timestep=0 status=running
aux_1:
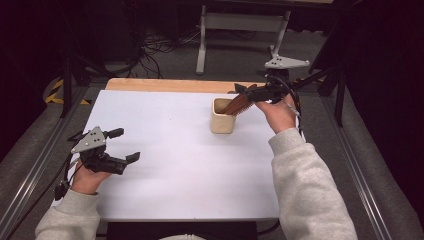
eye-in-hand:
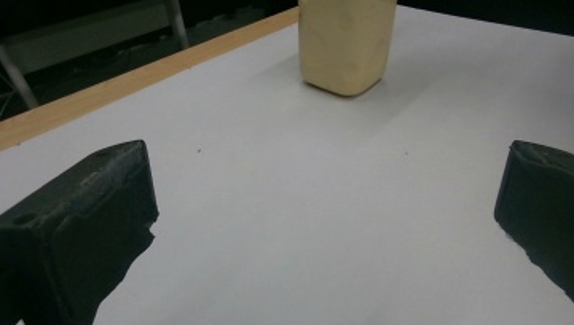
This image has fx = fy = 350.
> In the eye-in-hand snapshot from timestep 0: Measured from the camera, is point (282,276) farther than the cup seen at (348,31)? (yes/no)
no
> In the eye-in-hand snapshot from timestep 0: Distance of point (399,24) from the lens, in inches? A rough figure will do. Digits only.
22
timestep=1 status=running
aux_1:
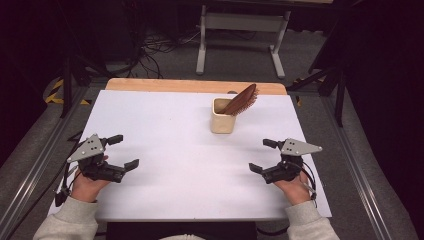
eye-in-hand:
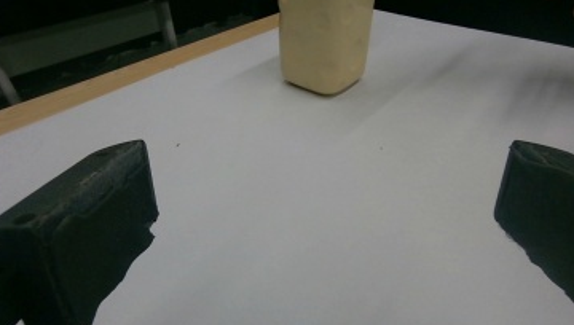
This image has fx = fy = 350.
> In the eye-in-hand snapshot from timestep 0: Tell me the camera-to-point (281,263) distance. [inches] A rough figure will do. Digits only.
9
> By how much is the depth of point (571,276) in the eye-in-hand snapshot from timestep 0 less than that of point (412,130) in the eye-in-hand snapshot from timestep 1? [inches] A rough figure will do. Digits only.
11
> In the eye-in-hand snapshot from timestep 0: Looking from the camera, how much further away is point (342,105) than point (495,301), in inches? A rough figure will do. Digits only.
7
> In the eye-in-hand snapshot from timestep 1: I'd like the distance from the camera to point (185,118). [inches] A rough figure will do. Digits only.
14
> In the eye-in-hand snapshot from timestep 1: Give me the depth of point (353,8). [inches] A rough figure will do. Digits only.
13
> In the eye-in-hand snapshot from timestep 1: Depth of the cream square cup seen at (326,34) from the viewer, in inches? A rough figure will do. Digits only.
13
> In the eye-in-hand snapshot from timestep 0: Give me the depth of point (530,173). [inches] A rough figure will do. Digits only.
3
